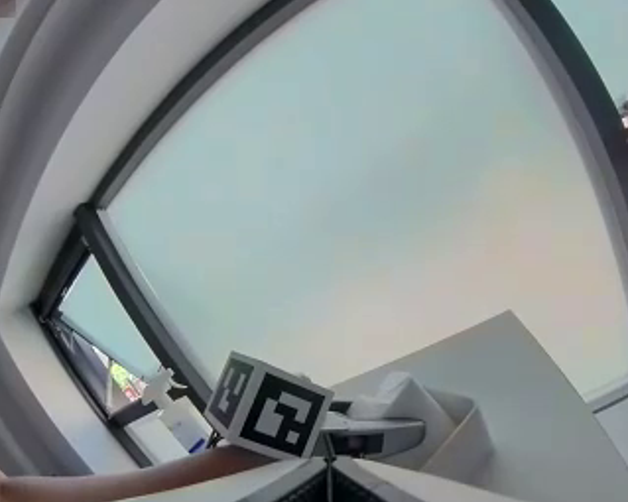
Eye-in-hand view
Need the farther of the container seen at column 459, row 438 and the surface at column 349, row 168 from the camera. -> the surface at column 349, row 168
Pick the nearer of the surface at column 394, row 256 and the surface at column 105, row 221. -> the surface at column 394, row 256
What's the depth to the surface at column 528, row 333? A rough figure will do. -> 39 cm
Which is the more faraway one, the surface at column 530, row 335 or the surface at column 327, row 357? -> the surface at column 327, row 357
